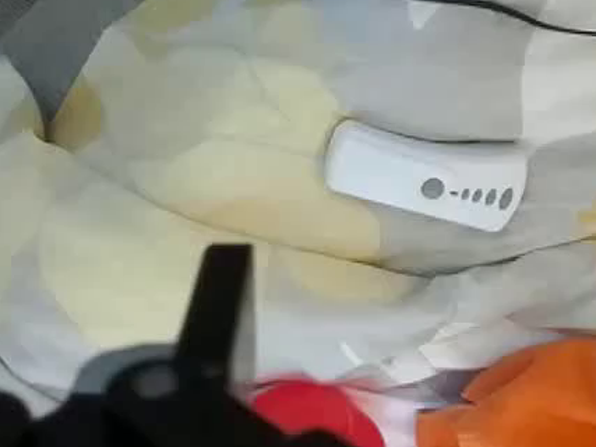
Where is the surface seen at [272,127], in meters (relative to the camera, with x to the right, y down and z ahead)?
(-0.016, -0.062, 0.655)

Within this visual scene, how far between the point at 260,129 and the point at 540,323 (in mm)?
252

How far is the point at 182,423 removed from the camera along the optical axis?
11.0 cm

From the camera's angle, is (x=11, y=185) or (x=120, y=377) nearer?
(x=120, y=377)

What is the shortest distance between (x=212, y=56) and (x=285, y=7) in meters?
0.06

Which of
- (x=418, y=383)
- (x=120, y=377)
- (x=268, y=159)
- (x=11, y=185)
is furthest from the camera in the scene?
(x=418, y=383)

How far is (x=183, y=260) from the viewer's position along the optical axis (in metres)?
0.67

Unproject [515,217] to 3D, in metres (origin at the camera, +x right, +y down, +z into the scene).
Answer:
(0.149, -0.005, 0.696)

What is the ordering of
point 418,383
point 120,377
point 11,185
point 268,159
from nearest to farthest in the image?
point 120,377, point 268,159, point 11,185, point 418,383

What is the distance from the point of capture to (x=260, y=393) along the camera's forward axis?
0.75 meters

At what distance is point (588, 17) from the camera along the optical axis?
1.980 ft

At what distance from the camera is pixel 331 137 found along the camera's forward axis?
0.66 metres

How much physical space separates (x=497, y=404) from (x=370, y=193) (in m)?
0.18

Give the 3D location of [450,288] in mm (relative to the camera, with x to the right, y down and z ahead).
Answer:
(105, 44, 706)

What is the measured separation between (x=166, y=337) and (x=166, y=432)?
0.59 metres

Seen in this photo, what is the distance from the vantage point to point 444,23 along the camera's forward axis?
0.61 metres

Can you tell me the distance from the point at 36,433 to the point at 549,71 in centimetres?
55.6

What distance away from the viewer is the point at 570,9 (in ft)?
1.97

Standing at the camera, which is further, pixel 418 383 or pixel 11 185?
pixel 418 383

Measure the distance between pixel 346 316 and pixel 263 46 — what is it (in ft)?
0.61

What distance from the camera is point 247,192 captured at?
67.3 centimetres

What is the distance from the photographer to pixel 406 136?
65.8 cm
